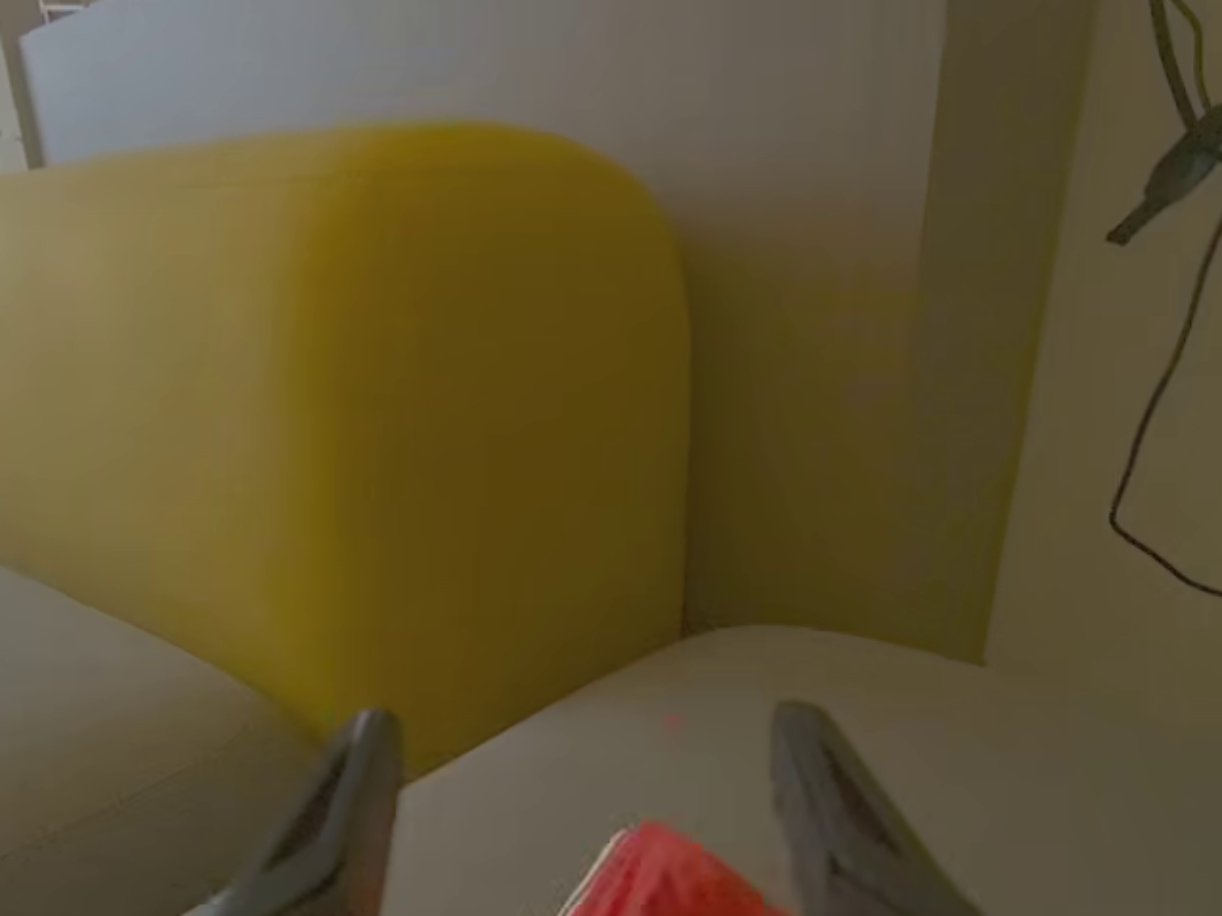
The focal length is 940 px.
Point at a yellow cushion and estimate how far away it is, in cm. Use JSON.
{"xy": [295, 358], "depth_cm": 55.7}
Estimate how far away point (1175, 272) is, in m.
0.660
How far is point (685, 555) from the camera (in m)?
0.767
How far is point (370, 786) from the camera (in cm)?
9.4
